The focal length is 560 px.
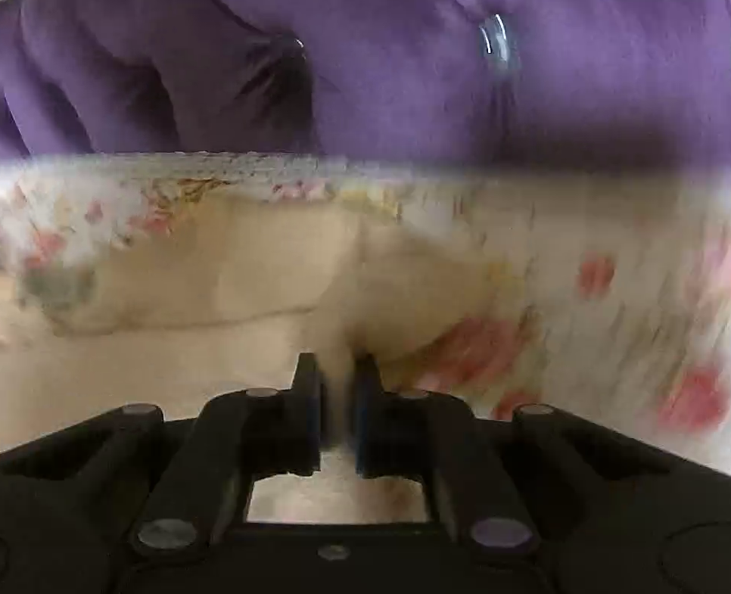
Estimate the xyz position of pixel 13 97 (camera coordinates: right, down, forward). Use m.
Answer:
(-0.262, -0.143, 0.346)

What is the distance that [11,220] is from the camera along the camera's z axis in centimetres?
30.8

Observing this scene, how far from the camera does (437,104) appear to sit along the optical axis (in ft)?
0.669

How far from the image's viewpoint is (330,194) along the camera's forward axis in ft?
0.708

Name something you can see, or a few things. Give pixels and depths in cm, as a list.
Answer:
- headboard (482, 6): 17.2 cm
- garment (178, 303): 20.7 cm

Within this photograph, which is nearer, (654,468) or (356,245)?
(654,468)

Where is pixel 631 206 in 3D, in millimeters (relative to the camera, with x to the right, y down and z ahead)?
(88, -28, 171)

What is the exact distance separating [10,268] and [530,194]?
0.885 feet

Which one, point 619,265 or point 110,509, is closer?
point 110,509

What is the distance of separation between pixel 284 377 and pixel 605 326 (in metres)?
0.094

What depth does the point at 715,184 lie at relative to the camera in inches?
6.32

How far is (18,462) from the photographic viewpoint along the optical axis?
0.071 m

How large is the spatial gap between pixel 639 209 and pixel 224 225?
0.157 m

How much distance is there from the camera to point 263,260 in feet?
0.673

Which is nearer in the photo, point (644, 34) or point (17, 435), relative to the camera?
point (644, 34)

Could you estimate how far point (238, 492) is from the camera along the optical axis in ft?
0.235

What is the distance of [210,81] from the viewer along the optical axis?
246 millimetres

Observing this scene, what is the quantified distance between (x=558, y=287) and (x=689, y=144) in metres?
0.072
